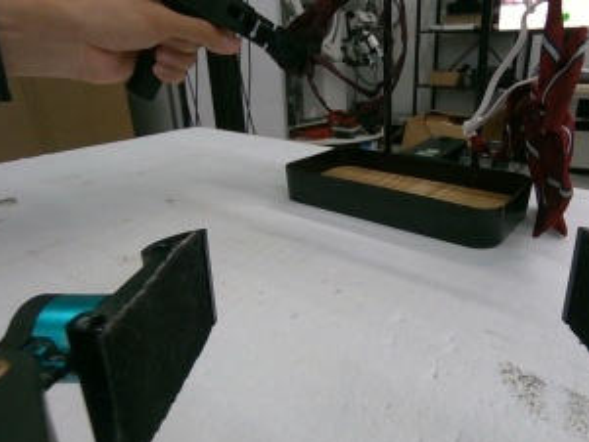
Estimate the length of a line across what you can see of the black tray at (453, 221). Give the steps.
Actual size ≈ 19.3 cm
Edges: (289, 176), (522, 215)
Size in pixels = sqrt((522 - 289)^2 + (215 - 176)^2) = 236 px
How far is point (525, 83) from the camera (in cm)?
29.7
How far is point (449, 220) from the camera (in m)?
0.297
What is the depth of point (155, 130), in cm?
222.7
